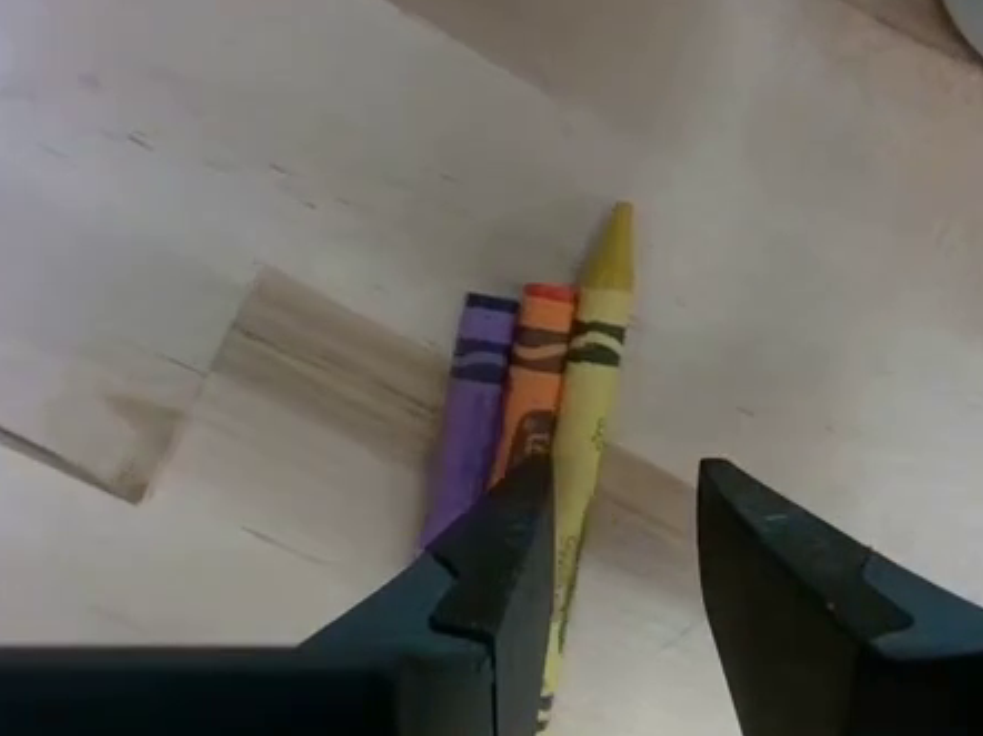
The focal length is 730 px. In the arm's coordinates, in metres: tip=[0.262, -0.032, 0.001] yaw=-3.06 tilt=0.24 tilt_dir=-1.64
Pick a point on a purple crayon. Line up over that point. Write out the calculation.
Purple crayon: pixel (470, 436)
Spot straight below the gripper: (634, 481)
Gap right in the picture: about -0.026 m
Gap up in the picture: about 0.009 m
Picture right, in the arm's axes = (cos(yaw), sin(yaw)) = (cos(-3.06), sin(-3.06)) = (-0.997, -0.082)
Picture up, in the arm's axes = (-sin(yaw), cos(yaw)) = (0.082, -0.997)
Move = gap right * picture right + gap up * picture up = -0.026 * (-0.997, -0.082) + 0.009 * (0.082, -0.997) = (0.027, -0.007) m
Target = tip + move = (0.262, -0.032) + (0.027, -0.007) = (0.289, -0.039) m
Length of the move = sqrt(0.027^2 + (-0.007)^2) = 0.028 m
Lined up to begin with (within 0.02 m)? 0.028 >= 0.02, so no
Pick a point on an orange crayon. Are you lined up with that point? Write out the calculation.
Orange crayon: pixel (548, 301)
Spot straight below the gripper: (634, 481)
Gap right in the picture: about -0.014 m
Gap up in the picture: about 0.030 m
Picture right, in the arm's axes = (cos(yaw), sin(yaw)) = (cos(-3.06), sin(-3.06)) = (-0.997, -0.082)
Picture up, in the arm's axes = (-sin(yaw), cos(yaw)) = (0.082, -0.997)
Move = gap right * picture right + gap up * picture up = -0.014 * (-0.997, -0.082) + 0.030 * (0.082, -0.997) = (0.016, -0.029) m
Target = tip + move = (0.262, -0.032) + (0.016, -0.029) = (0.278, -0.061) m
Length of the move = sqrt(0.016^2 + (-0.029)^2) = 0.033 m
Lined up (within 0.02 m)? 0.033 >= 0.02, so no
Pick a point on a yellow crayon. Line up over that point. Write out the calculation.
Yellow crayon: pixel (608, 281)
Spot straight below the gripper: (634, 481)
Gap right in the picture: about -0.005 m
Gap up in the picture: about 0.033 m
Picture right, in the arm's axes = (cos(yaw), sin(yaw)) = (cos(-3.06), sin(-3.06)) = (-0.997, -0.082)
Picture up, in the arm's axes = (-sin(yaw), cos(yaw)) = (0.082, -0.997)
Move = gap right * picture right + gap up * picture up = -0.005 * (-0.997, -0.082) + 0.033 * (0.082, -0.997) = (0.008, -0.032) m
Target = tip + move = (0.262, -0.032) + (0.008, -0.032) = (0.270, -0.064) m
Length of the move = sqrt(0.008^2 + (-0.032)^2) = 0.033 m
Lined up to begin with (within 0.02 m)? 0.033 >= 0.02, so no
